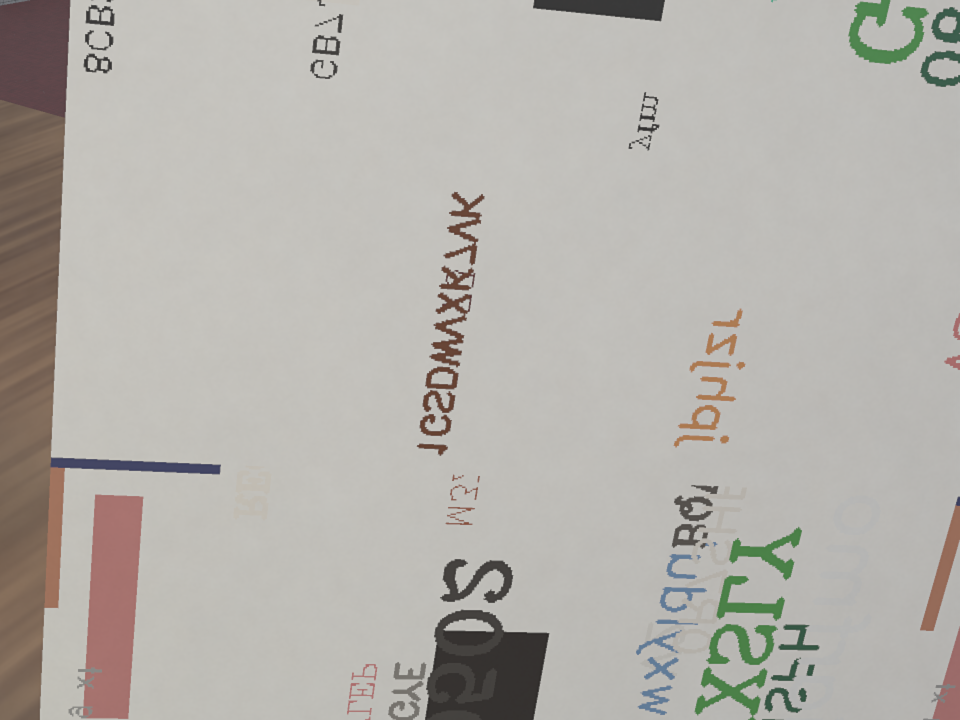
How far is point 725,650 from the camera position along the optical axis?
0.247m

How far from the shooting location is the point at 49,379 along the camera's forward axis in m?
0.483

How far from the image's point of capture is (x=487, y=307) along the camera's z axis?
8.57 inches

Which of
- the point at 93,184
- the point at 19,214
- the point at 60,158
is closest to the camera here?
the point at 93,184

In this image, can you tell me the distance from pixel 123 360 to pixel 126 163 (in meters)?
0.025

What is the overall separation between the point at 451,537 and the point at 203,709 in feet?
0.137

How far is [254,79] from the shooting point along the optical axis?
0.201 m

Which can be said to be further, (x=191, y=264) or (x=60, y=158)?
(x=60, y=158)

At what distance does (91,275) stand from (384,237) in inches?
1.40

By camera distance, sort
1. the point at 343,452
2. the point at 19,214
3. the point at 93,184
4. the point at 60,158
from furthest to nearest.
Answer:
the point at 60,158
the point at 19,214
the point at 343,452
the point at 93,184

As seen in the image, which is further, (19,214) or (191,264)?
(19,214)

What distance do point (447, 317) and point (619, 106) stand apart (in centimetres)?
3.4

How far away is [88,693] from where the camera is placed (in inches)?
9.14

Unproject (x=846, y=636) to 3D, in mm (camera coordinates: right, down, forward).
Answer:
(53, 40, 249)

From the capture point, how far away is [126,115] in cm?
20.0

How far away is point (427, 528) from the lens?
0.230m

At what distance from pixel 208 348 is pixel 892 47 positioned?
92 millimetres

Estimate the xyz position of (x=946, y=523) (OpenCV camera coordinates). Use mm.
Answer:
(66, 23, 244)

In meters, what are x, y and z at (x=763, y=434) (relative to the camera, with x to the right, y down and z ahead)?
(0.038, 0.010, 0.232)

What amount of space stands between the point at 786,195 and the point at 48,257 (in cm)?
38.9

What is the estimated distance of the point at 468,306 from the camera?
21.7 cm

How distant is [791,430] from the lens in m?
0.233

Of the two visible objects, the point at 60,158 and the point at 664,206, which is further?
the point at 60,158
